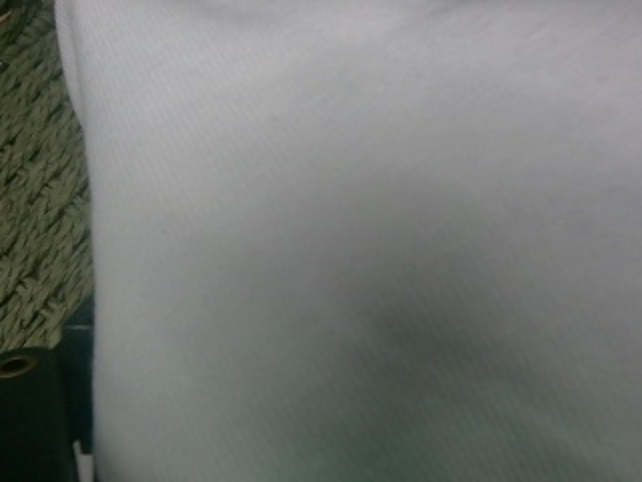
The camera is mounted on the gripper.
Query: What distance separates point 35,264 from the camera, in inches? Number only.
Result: 4.4
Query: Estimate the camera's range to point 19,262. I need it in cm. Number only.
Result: 11.0
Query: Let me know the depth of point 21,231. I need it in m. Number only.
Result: 0.113
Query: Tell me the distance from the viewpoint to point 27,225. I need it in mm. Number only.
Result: 113
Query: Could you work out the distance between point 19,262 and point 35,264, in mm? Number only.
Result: 4
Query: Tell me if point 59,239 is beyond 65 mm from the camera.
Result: Yes.
